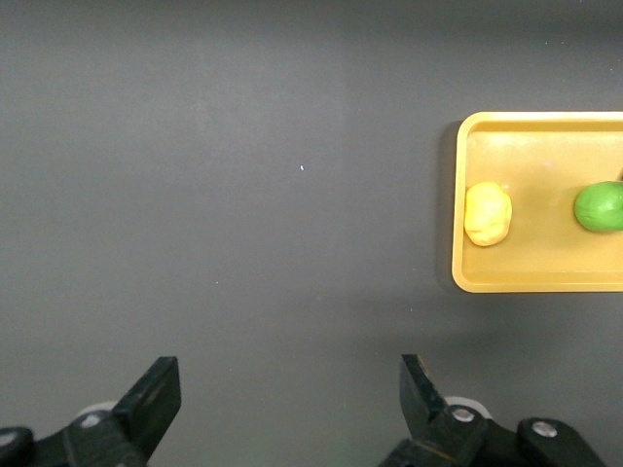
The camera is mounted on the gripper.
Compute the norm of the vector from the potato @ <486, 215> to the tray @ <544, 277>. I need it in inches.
About 6 inches
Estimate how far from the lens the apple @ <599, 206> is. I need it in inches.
About 21 inches
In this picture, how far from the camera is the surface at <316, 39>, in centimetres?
About 54 centimetres
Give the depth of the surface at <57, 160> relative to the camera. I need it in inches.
About 22 inches
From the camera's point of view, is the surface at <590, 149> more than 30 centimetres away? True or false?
True
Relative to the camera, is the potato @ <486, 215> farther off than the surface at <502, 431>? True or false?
True
